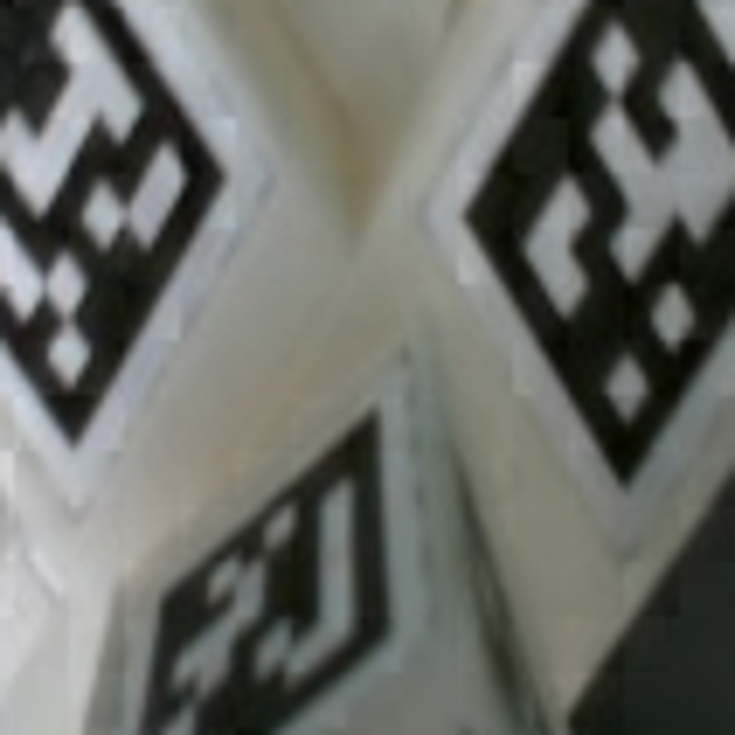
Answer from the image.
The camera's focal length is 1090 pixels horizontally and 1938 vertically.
the surface at (x=585, y=426) depth from viewpoint (metres)	0.094
camera depth of the surface at (x=350, y=426) (metres)	0.076
the surface at (x=128, y=537) to the surface at (x=294, y=232) straight line (metres)	0.021
